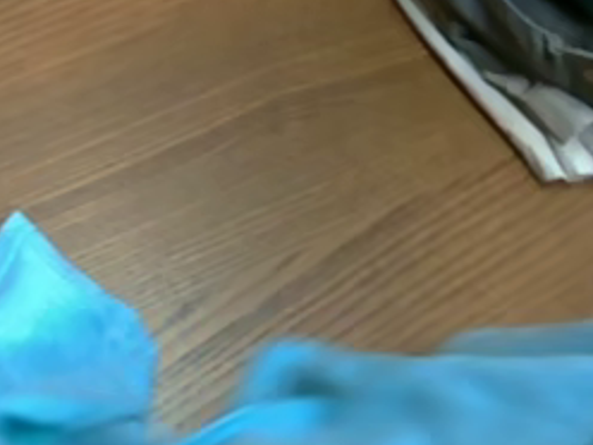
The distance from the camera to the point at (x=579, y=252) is 21.9 inches.
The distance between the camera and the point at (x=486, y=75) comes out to 22.4 inches.
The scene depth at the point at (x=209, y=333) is 18.0 inches.
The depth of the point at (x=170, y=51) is 20.7 inches.
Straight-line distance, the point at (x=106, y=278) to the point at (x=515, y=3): 12.2 inches.
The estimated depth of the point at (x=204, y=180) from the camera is 19.5 inches.
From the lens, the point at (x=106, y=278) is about 17.8 inches away.
